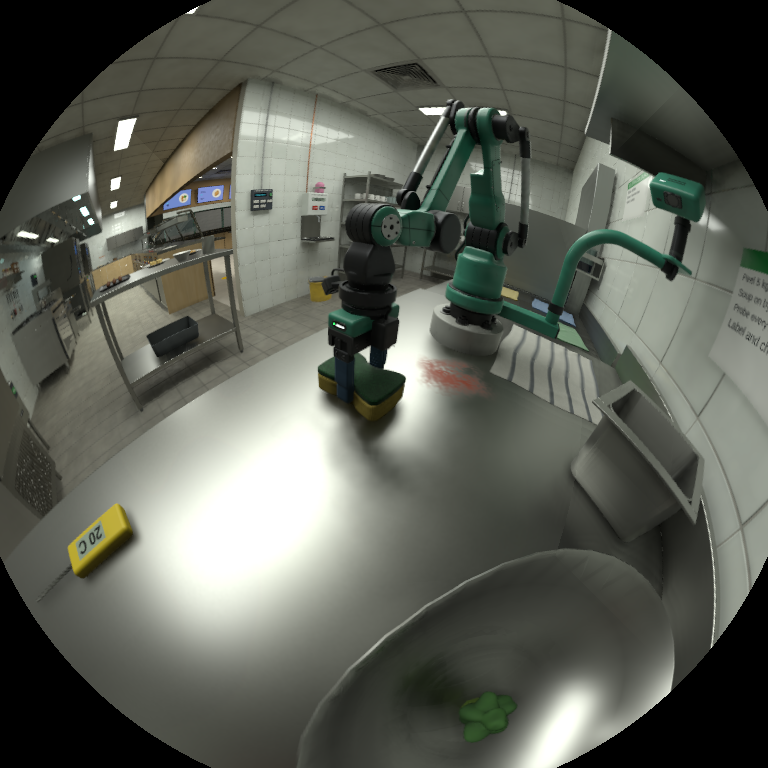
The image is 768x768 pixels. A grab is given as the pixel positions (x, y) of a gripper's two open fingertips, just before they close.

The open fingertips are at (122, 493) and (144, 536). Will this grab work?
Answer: No

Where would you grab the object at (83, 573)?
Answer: [[82, 529], [113, 572]]

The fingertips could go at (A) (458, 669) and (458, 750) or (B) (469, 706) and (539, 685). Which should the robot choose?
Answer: A

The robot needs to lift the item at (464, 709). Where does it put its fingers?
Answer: [[441, 739], [503, 679]]

